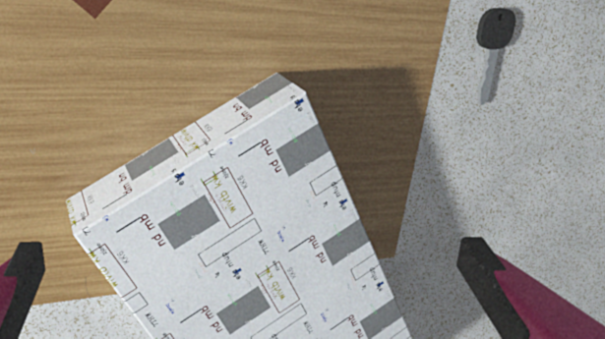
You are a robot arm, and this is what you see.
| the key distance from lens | 31.8 cm. |
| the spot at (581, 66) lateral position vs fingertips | 20.9 cm to the right. |
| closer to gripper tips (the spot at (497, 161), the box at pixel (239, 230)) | The box at pixel (239, 230). |
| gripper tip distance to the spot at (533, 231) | 32.3 cm. |
